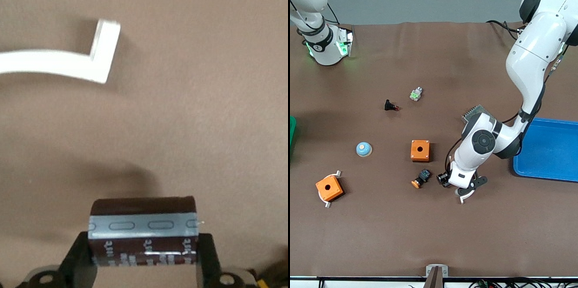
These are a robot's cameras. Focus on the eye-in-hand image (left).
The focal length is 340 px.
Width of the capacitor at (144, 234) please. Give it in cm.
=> 2.9 centimeters
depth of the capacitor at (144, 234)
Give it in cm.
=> 13.8 centimeters
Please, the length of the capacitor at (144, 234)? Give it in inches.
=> 1.8 inches
